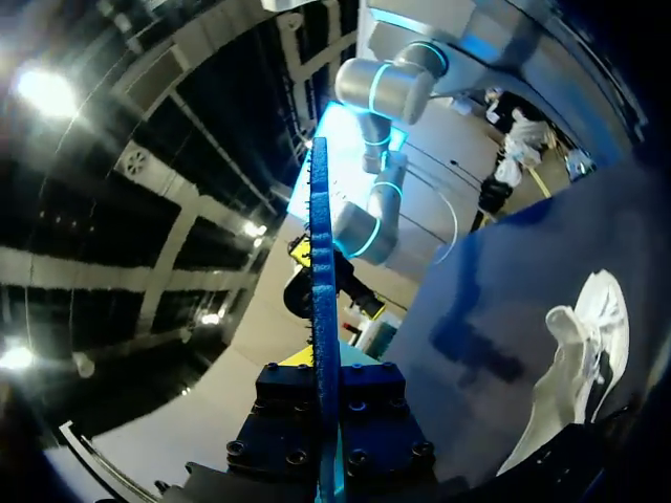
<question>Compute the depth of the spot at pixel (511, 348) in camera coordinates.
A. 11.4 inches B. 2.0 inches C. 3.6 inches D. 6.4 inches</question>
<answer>A</answer>
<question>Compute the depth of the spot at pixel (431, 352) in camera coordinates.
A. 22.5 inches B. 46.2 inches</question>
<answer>A</answer>
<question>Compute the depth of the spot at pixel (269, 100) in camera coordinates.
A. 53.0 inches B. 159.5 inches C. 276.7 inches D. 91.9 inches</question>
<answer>B</answer>
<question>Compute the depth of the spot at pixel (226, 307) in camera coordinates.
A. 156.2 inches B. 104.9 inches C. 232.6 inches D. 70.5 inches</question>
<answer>C</answer>
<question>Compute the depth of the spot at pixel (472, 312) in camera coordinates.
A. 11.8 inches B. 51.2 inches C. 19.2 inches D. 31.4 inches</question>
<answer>C</answer>
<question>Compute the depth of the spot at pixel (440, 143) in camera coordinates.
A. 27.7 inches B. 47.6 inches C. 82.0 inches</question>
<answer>C</answer>
